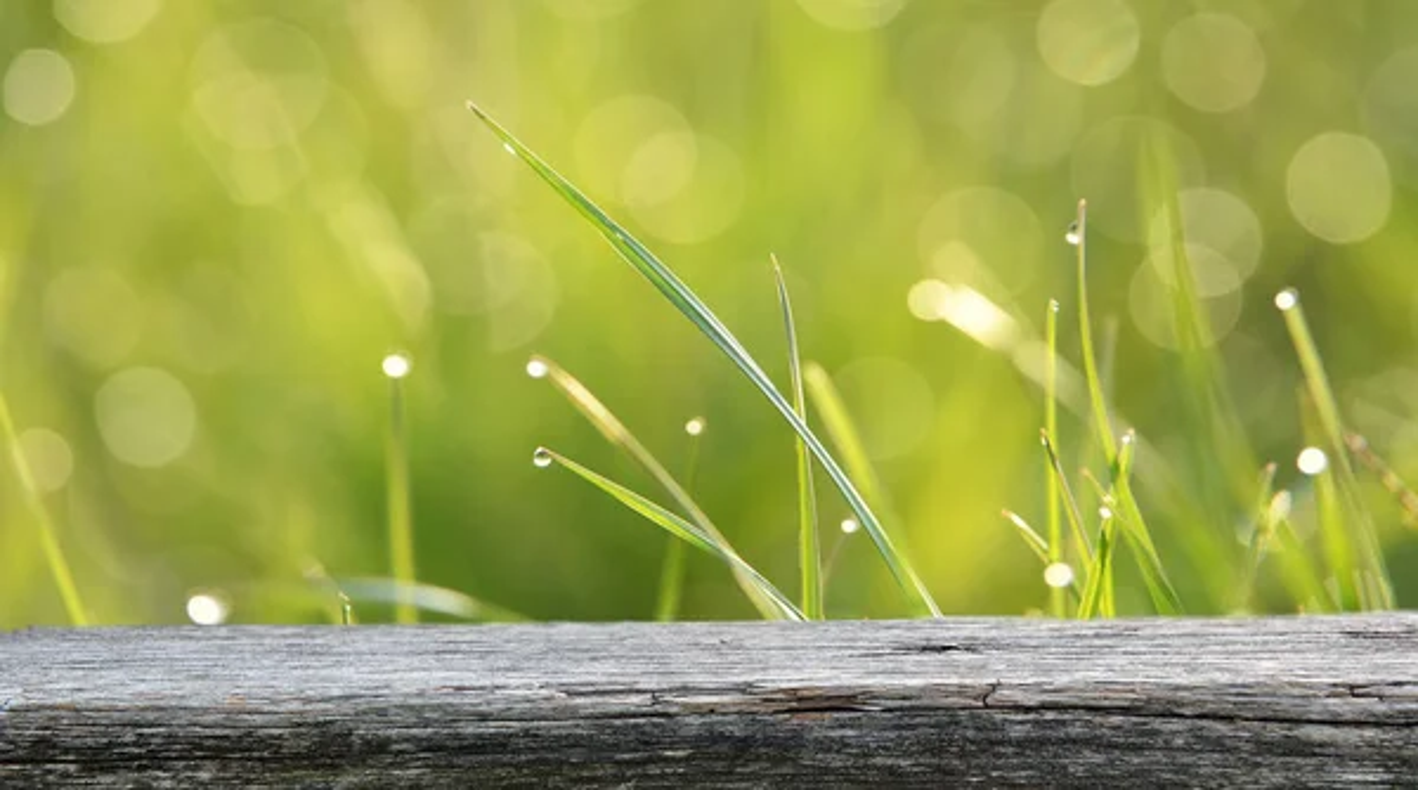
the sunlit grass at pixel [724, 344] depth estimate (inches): 20
